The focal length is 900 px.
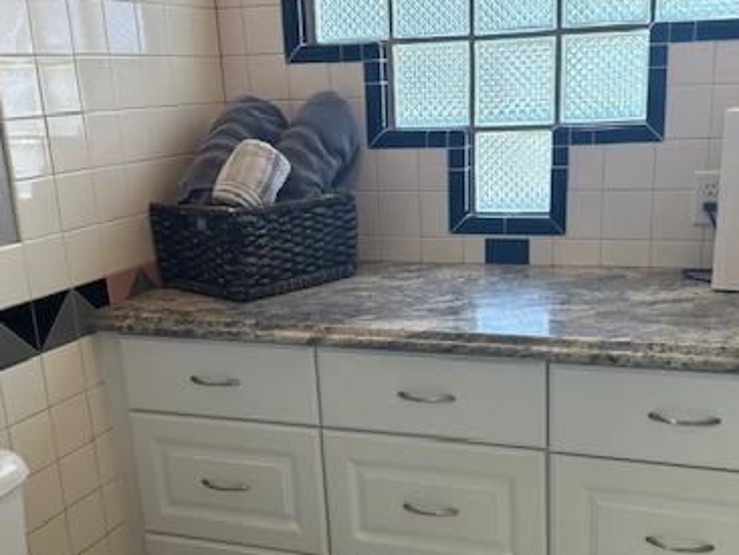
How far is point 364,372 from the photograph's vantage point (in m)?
1.65

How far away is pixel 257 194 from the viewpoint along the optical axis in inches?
74.7

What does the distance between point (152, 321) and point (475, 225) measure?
799 millimetres

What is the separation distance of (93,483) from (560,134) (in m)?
1.27

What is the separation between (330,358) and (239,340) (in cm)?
18

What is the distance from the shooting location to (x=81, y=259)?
1841 mm

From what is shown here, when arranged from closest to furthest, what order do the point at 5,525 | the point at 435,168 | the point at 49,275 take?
the point at 5,525, the point at 49,275, the point at 435,168

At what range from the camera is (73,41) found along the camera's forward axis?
5.95 ft

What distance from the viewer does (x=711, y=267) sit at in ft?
6.29

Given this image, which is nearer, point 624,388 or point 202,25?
point 624,388

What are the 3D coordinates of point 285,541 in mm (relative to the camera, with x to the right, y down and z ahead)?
(-172, 541, 1799)

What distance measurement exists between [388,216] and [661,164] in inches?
25.7

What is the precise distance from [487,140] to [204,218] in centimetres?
70

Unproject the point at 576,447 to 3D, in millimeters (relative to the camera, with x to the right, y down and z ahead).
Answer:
(360, 294, 1524)

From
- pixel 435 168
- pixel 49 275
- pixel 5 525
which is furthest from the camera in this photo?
pixel 435 168

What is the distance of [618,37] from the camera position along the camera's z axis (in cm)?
198

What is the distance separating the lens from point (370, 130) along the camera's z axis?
86.6 inches

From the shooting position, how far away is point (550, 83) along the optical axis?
81.1 inches

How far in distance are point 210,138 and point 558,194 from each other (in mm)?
795

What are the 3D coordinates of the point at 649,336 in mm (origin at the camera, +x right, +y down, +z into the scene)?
(469, 98, 1480)

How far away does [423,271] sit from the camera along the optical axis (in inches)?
82.6

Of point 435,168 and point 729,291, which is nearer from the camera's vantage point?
point 729,291
